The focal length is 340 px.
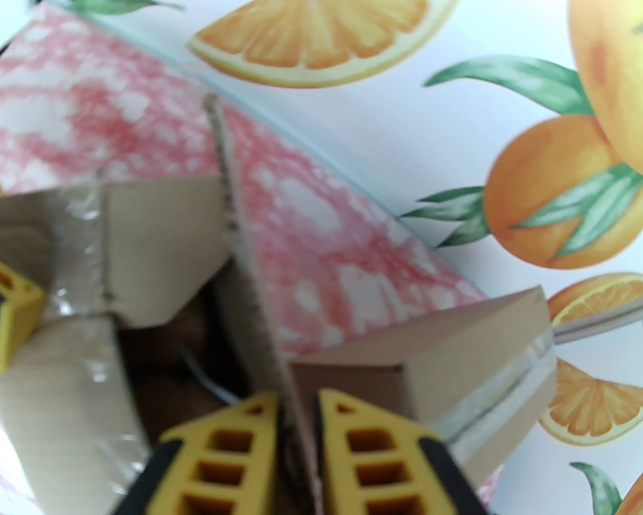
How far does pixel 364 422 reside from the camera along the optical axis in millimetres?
69

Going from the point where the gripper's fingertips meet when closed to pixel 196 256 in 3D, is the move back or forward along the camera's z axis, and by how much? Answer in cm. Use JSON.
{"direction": "forward", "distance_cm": 5.2}

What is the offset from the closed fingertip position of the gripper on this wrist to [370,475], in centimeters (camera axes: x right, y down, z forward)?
(1.3, 0.3, -3.1)

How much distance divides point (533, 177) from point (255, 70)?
35.8 centimetres

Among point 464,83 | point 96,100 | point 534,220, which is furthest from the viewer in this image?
point 534,220

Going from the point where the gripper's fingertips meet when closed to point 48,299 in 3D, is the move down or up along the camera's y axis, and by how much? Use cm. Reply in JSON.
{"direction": "up", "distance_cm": 2.4}

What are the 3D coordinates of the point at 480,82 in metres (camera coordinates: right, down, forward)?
(0.178, -0.158, 0.264)

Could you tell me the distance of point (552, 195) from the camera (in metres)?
0.315

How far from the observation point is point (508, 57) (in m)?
0.228

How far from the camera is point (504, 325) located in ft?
0.721

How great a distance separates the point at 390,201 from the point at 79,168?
39.1cm

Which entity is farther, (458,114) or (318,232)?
(318,232)

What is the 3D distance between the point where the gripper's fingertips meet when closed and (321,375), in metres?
0.158

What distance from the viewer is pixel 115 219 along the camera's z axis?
0.128m

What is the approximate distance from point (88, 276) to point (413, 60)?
1.066 feet

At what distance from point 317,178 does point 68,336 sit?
338mm

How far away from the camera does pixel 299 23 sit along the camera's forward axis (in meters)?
0.295

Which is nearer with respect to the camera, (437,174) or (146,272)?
(146,272)

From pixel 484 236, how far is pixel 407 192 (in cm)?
13.2

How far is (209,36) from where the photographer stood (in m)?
0.342

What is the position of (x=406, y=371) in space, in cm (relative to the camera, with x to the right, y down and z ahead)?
(5.7, 7.0, 16.4)

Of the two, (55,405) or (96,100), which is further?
(96,100)

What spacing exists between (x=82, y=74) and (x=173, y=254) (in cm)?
34.1

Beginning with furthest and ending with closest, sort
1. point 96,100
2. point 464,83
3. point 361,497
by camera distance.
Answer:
1. point 96,100
2. point 464,83
3. point 361,497

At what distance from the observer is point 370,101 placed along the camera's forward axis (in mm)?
343

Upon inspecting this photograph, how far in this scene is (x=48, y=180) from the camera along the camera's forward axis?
0.252 m

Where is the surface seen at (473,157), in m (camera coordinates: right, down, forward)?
(0.198, -0.097, 0.338)
